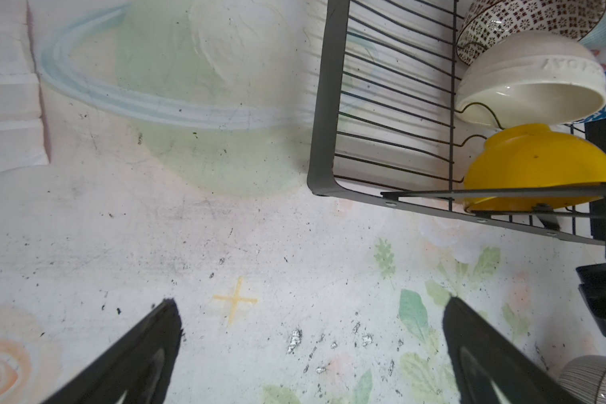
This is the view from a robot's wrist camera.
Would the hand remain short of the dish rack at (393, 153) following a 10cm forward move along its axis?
yes
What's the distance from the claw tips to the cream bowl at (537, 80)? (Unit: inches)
9.4in
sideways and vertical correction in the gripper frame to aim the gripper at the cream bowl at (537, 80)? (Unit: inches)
7.0in to the right and 1.9in up
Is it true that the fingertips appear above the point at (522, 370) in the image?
yes
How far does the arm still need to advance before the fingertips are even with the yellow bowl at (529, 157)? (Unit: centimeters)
12.3cm
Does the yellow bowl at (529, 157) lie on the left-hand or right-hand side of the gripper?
right
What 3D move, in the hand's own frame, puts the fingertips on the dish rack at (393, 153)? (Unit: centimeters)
8.5cm to the right, 2.9cm down and 18.9cm forward
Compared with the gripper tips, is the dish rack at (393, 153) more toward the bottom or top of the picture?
top
